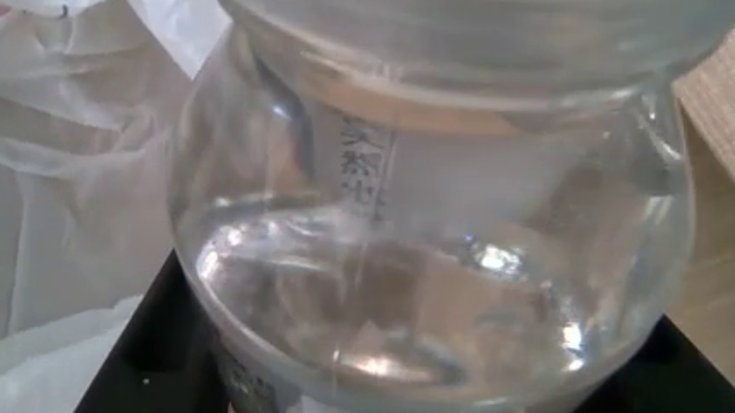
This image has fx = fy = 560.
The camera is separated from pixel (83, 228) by 11 in.
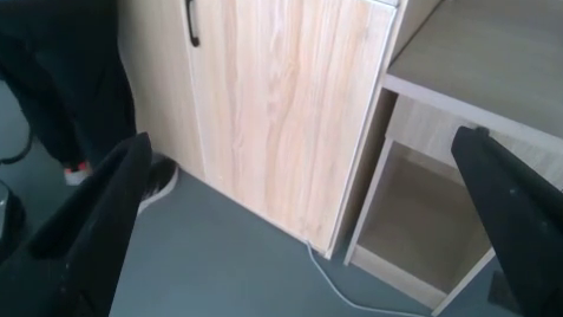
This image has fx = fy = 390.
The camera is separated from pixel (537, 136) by 21 in.
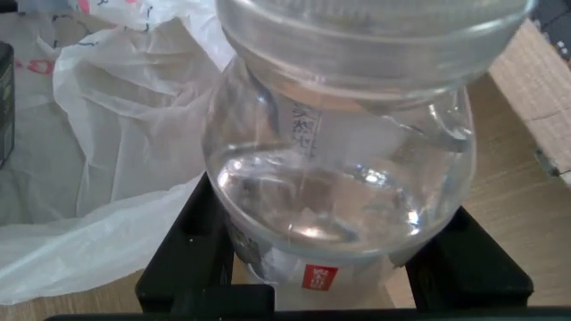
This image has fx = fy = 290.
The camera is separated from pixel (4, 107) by 6 in.
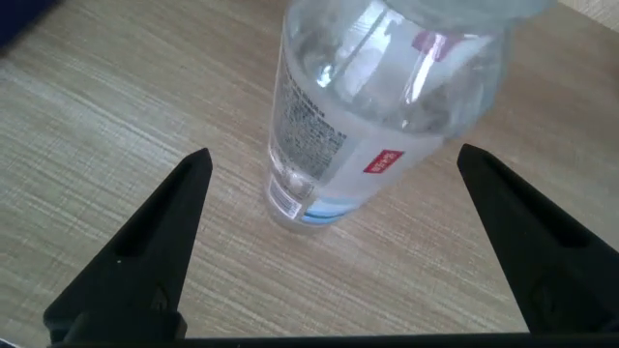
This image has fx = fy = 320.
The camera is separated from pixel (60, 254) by 8 in.
